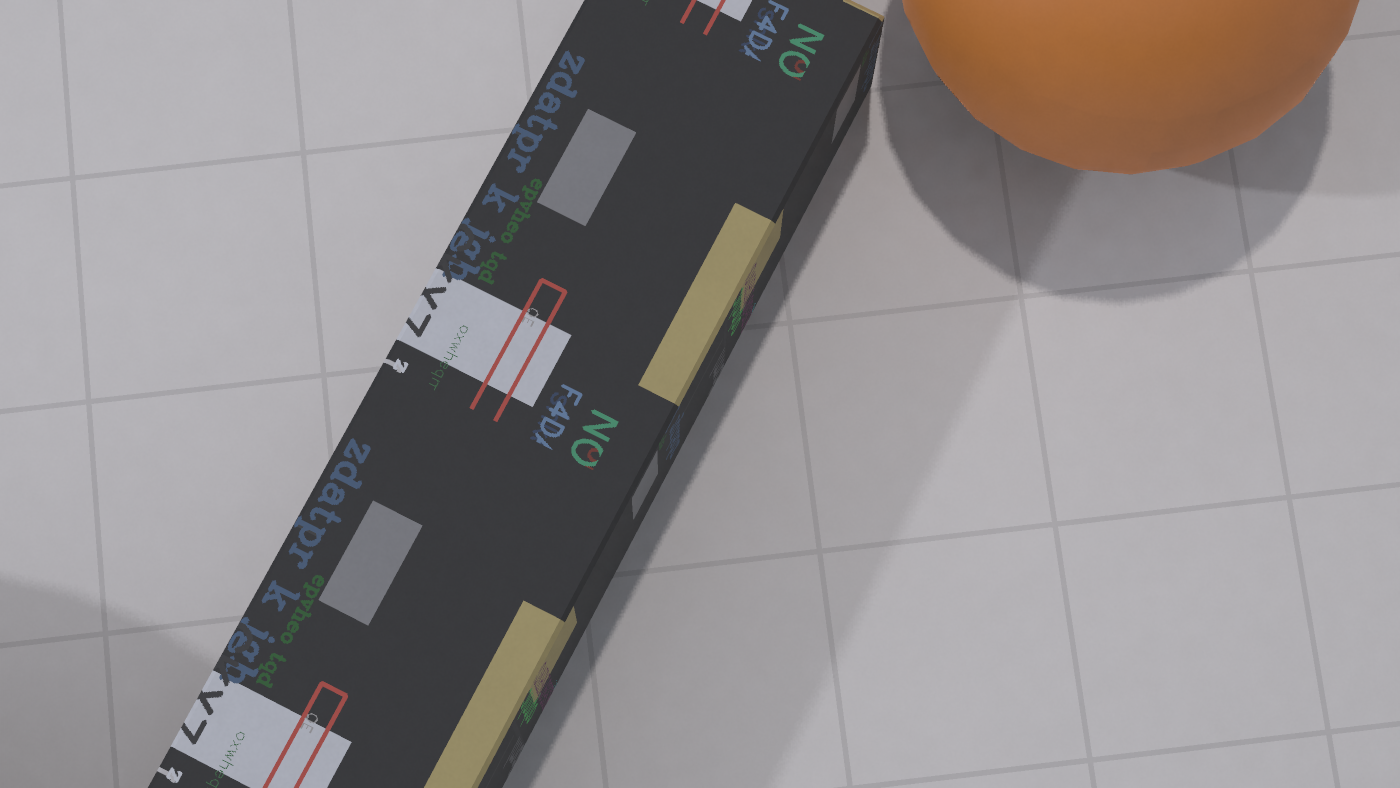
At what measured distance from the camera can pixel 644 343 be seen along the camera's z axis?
492 mm

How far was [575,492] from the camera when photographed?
1.593 ft

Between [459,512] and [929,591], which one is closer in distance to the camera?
[459,512]

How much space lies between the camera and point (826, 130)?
50.4cm

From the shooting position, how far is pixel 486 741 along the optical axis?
476mm

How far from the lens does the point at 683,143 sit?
0.500 meters

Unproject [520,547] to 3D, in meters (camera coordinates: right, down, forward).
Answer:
(-0.029, 0.025, 0.483)

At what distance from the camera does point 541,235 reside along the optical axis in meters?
0.496

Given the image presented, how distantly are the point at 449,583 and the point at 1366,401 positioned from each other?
0.554 feet

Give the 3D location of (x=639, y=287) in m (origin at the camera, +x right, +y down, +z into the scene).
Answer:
(-0.010, -0.018, 0.494)

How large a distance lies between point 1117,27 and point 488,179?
0.353 feet

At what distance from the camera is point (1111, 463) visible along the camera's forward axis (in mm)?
525

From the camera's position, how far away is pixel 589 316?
0.493 metres

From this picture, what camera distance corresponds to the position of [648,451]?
487mm

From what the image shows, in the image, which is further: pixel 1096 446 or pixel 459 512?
pixel 1096 446

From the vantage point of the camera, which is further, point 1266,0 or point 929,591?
point 929,591

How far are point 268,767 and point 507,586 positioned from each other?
0.048 meters

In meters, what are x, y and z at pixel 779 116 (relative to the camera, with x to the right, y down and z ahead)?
(0.013, -0.047, 0.501)

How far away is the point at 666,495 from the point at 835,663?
4.2 cm

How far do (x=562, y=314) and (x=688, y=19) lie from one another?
0.184 feet

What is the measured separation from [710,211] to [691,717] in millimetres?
89
